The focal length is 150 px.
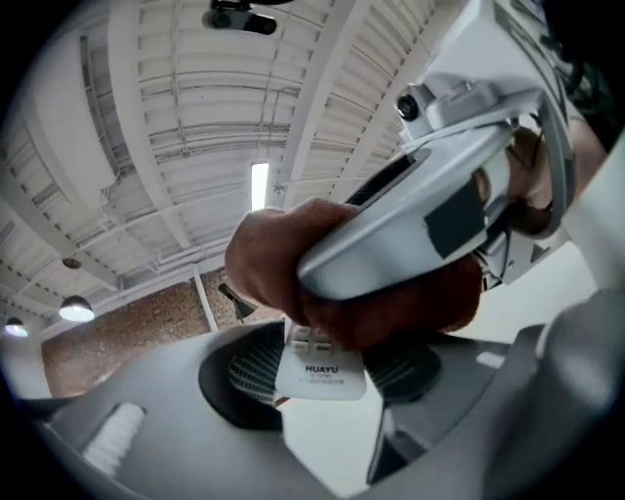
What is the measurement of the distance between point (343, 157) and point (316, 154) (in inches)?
28.18

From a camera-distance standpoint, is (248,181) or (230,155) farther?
(248,181)

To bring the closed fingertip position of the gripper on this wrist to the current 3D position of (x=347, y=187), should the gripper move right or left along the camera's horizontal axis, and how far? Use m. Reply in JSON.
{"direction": "right", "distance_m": 0.731}

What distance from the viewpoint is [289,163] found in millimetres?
2021

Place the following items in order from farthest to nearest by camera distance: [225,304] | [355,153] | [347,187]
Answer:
[347,187] → [355,153] → [225,304]

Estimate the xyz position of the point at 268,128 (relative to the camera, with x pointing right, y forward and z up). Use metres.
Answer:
(-0.620, 1.574, 1.541)

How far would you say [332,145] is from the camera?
94.59 inches

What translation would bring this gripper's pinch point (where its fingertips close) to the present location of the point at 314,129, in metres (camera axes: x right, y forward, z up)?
(-0.018, 1.523, 1.585)

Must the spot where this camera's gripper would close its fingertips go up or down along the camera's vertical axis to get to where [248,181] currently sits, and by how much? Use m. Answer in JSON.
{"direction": "up", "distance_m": 1.091}

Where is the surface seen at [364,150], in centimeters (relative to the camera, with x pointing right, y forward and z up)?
(100.5, 263.9, 196.2)

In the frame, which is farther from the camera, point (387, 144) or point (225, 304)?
point (387, 144)

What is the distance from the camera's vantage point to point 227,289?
61.5 cm

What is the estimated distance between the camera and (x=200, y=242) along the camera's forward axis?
252.9 cm

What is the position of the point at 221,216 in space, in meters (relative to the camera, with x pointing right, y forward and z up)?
(-1.699, 2.366, 0.542)

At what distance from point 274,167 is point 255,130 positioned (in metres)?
0.710

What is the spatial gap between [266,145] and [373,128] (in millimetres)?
2036

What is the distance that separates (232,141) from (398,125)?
138.97 inches

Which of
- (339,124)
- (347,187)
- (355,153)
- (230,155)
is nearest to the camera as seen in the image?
(230,155)

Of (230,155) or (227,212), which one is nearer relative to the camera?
(230,155)

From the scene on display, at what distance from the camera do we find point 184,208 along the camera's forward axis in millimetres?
1770

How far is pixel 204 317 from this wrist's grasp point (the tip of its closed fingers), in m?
2.981

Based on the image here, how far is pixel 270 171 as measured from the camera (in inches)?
86.93

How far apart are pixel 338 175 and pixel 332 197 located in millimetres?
618

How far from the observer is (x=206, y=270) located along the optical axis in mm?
2415

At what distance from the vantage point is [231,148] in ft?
5.061

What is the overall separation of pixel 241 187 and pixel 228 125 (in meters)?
0.984

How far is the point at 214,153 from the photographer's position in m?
1.454
